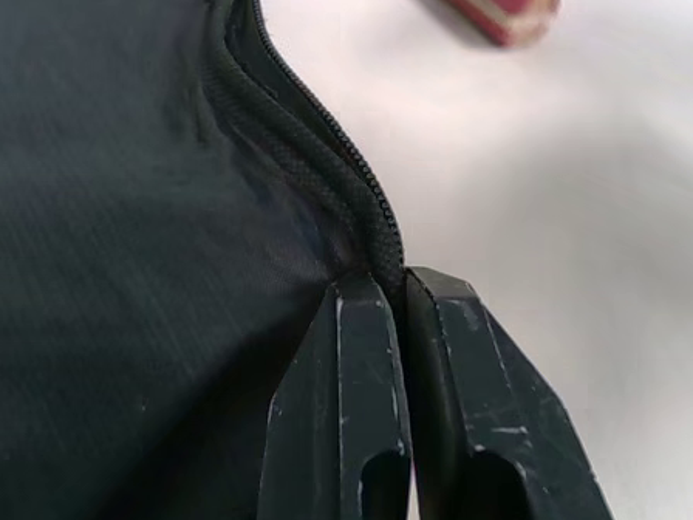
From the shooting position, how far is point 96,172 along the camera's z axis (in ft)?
0.39

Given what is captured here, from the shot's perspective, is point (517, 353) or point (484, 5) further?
point (484, 5)

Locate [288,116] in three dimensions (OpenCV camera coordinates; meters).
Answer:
(-0.012, -0.029, 0.123)

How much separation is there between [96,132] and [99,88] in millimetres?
17

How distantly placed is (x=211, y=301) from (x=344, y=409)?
0.146ft

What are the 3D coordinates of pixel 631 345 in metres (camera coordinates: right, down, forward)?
(0.078, 0.023, 0.167)

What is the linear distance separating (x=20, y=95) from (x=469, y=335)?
0.12m

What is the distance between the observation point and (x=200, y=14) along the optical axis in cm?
16.7

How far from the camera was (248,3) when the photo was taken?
6.45 inches

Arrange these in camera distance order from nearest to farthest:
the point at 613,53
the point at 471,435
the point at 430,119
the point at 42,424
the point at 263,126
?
1. the point at 471,435
2. the point at 42,424
3. the point at 263,126
4. the point at 430,119
5. the point at 613,53

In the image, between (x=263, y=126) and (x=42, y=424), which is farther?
(x=263, y=126)

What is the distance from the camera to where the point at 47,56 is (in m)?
0.15

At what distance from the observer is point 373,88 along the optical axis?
0.694ft

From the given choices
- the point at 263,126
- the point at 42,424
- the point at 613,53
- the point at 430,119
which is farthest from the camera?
the point at 613,53

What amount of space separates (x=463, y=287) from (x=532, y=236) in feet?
0.34

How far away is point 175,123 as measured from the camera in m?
0.13

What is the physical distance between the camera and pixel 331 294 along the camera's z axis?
0.08 m

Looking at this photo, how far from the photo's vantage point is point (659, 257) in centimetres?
19.5

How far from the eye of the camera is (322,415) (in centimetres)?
6.5

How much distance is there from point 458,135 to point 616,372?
3.63 inches

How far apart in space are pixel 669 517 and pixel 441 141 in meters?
0.12

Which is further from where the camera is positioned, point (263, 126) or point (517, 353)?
point (263, 126)

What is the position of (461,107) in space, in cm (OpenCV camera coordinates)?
(4.2, -5.6, 22.0)
